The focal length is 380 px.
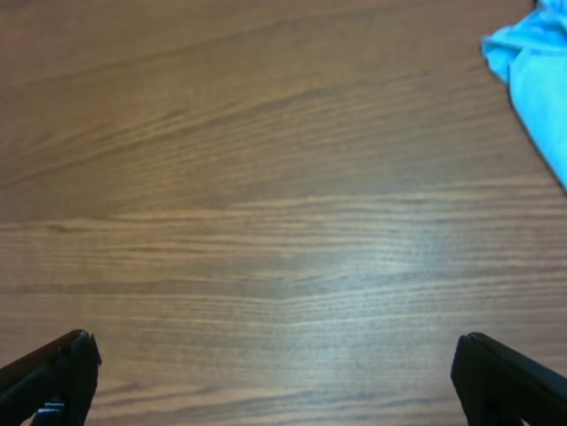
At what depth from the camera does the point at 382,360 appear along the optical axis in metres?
0.29

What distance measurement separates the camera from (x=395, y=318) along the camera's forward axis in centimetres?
30.2

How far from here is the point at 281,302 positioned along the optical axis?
330 mm

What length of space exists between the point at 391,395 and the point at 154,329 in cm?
21.3

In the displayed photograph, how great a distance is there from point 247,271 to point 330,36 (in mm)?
264

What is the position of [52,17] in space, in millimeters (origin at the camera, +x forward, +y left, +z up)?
(557, 345, 292)

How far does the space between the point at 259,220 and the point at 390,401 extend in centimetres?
18.3

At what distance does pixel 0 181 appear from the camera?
470 mm

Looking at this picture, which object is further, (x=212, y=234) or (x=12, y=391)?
(x=212, y=234)

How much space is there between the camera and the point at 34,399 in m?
0.07

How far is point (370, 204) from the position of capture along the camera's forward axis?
0.34 metres

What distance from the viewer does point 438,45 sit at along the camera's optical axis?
37.1 centimetres

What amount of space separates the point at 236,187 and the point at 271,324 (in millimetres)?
136

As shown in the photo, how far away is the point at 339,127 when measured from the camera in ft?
1.22

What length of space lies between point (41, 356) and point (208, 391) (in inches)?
10.82

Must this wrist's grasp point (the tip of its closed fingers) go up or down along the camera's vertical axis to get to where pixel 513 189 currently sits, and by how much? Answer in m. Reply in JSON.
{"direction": "up", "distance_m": 0.053}

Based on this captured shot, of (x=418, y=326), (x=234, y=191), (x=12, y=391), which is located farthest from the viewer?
(x=234, y=191)

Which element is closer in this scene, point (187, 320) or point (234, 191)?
point (187, 320)

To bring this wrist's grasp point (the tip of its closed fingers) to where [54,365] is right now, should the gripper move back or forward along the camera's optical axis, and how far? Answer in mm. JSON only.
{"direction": "back", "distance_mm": 19}

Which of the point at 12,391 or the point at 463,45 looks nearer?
the point at 12,391

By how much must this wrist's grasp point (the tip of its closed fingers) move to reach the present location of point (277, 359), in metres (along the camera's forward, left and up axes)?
(0.220, 0.003, -0.086)

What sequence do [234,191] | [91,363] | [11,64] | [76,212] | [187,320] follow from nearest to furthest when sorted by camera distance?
[91,363], [187,320], [234,191], [76,212], [11,64]

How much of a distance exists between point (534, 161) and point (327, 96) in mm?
191

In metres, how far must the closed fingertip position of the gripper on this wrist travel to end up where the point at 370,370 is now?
0.23

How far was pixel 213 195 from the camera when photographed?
0.38 metres

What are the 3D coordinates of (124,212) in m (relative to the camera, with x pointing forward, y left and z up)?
(0.404, 0.170, 0.001)

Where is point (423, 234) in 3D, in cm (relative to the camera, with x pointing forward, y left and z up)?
(31.7, -11.5, -1.8)
